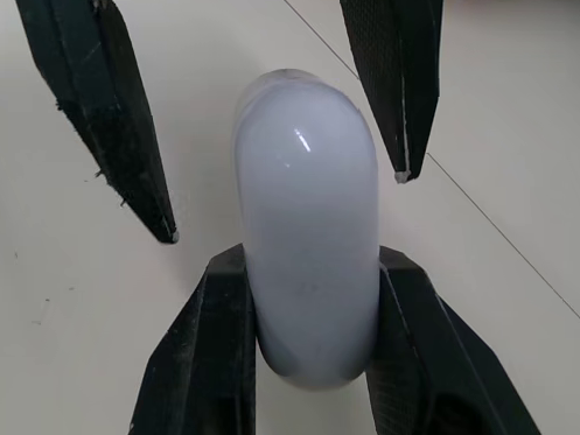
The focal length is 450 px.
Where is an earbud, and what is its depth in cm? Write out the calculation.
Position in the image: (305, 156)
Endpoints: (244, 235), (377, 220)
Size in the image = √((377 − 244)² + (235 − 220)²) = 134 px
Physical size ≈ 2.1 cm
Depth = focal length × physical size ÷ size in the image = 450 × 2.1 ÷ 134 = 7.1 cm
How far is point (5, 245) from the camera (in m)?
0.193
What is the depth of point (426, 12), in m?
0.088
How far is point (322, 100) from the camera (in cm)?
7.0
